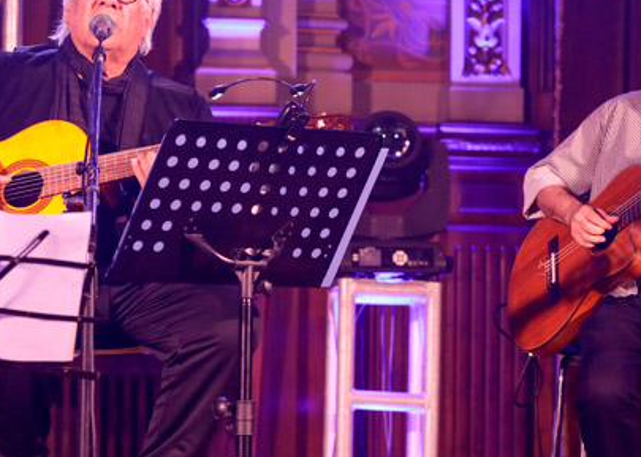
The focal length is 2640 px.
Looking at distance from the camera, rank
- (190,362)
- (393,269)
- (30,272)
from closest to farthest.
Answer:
(30,272) → (190,362) → (393,269)

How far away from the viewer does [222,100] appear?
28.0 ft

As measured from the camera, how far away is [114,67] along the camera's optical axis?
690 cm

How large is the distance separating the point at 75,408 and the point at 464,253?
1.43 metres

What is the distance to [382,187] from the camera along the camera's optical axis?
301 inches

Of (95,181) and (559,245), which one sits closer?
(95,181)

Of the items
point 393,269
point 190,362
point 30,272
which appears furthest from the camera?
point 393,269

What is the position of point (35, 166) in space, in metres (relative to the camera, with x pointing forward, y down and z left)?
(6.43, -0.15, 0.69)

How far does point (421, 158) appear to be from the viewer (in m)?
7.75

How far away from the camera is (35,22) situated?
842cm

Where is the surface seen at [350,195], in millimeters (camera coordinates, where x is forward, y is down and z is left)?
(5360, -67, -61)

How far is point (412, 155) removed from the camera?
25.3 feet

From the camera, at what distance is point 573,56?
865 cm

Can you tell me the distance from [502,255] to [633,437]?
84.9 inches

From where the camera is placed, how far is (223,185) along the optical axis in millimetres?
5152

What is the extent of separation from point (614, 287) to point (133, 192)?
1238 millimetres

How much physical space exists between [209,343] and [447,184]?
1.95 m

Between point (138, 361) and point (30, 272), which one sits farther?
point (138, 361)

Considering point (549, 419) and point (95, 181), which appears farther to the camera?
point (549, 419)

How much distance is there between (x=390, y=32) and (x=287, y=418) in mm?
1417

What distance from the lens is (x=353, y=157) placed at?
17.1 feet

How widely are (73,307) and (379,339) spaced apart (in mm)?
3765

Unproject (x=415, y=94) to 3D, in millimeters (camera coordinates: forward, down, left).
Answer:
(8973, -457, -322)
